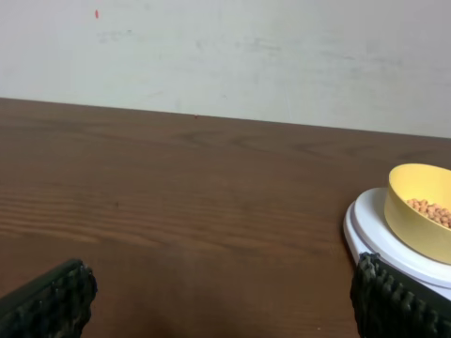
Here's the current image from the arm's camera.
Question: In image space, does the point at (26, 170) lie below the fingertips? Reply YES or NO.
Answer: NO.

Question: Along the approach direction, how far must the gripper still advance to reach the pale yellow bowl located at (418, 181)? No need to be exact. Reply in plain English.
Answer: Moving straight along its axis, the tool tip reaches the level of the pale yellow bowl after 9 inches.

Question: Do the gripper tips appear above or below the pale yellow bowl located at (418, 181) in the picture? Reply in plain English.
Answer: The gripper tips appear below the pale yellow bowl located at (418, 181) in the picture.

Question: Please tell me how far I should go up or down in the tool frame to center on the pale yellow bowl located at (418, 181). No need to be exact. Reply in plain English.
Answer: The up/down offset of the pale yellow bowl located at (418, 181) from the tool axis, in the end effector's frame, is 4 inches down.

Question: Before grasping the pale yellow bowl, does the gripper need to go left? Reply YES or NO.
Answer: NO

